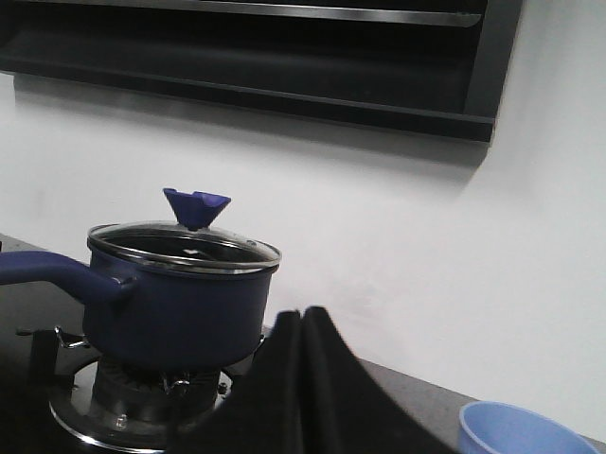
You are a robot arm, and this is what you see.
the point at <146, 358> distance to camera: 364 mm
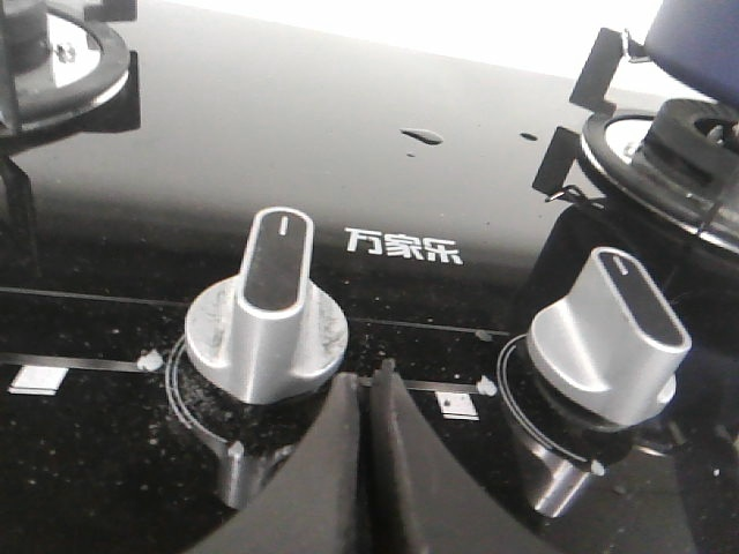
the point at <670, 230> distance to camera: 291 mm
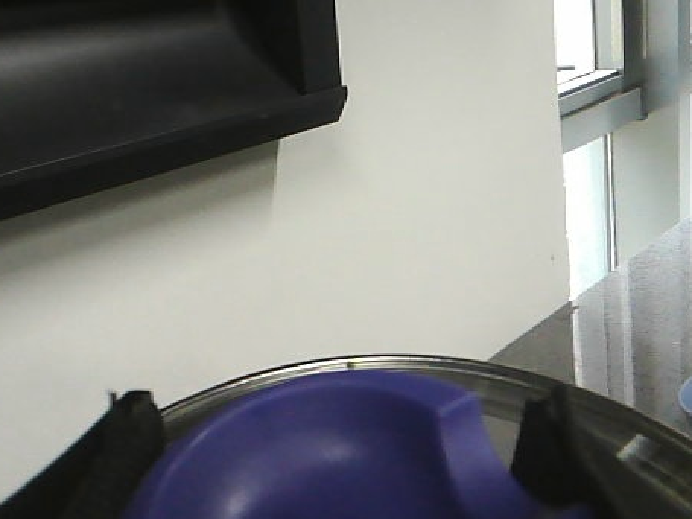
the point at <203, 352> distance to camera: 529 mm
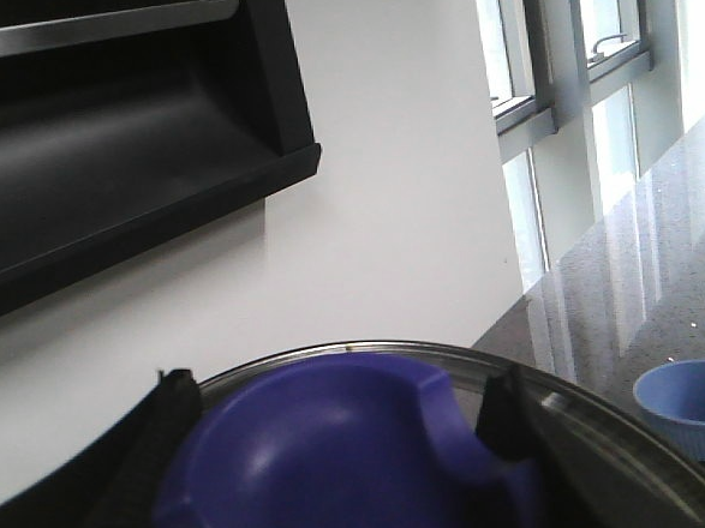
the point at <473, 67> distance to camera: 684 mm
